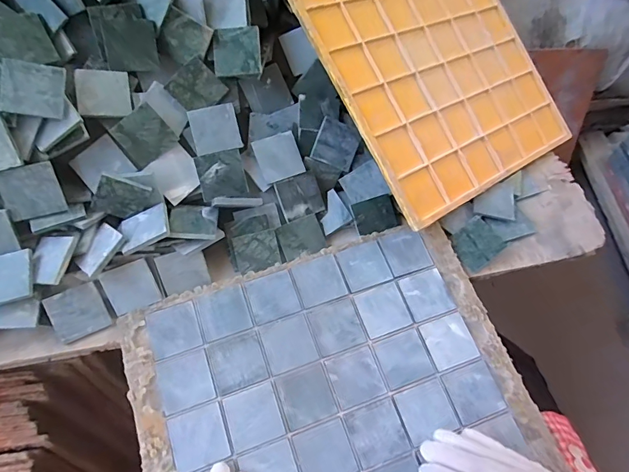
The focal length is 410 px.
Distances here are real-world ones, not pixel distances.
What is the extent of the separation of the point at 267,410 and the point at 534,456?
0.248 metres

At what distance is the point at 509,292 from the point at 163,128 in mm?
859

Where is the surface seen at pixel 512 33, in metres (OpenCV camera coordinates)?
(0.262, -0.269, 0.548)

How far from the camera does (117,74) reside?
41.3 cm

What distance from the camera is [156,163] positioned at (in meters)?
0.426

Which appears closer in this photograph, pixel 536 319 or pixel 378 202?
pixel 378 202

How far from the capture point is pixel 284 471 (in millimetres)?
368

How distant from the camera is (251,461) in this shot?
1.213 ft

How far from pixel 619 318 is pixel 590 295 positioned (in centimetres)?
6.8

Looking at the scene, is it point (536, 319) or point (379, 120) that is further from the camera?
point (536, 319)

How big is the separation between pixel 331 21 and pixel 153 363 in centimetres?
39.5

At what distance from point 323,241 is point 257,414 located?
189 millimetres

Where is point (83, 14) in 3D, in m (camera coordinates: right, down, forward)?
(-0.225, -0.216, 0.401)

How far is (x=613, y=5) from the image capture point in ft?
2.819

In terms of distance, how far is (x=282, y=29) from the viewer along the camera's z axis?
48.4 centimetres

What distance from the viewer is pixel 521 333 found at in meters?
0.954

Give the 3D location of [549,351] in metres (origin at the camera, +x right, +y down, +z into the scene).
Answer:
(0.525, 0.259, 0.924)

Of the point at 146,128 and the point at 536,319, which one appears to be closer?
the point at 146,128

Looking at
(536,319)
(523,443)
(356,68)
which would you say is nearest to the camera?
(523,443)

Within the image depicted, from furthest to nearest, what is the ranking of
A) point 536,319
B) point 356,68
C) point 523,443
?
1. point 536,319
2. point 356,68
3. point 523,443

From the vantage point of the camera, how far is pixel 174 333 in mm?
412

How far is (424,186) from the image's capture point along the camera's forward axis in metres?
0.444

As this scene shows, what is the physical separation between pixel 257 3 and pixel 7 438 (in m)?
0.568
